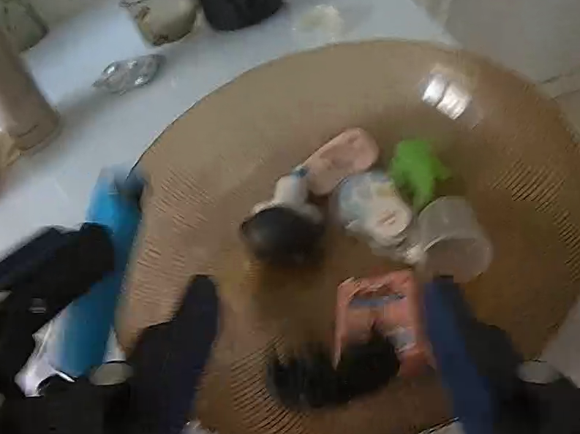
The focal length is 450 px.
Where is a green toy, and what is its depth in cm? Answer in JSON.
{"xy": [420, 167], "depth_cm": 27.8}
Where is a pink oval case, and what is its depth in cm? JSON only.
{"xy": [347, 155], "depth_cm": 31.4}
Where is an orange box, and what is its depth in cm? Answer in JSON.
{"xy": [379, 316], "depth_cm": 21.7}
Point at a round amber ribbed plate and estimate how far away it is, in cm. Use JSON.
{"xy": [524, 126], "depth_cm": 23.3}
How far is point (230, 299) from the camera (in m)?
0.268
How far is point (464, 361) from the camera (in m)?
0.086
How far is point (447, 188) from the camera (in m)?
0.279
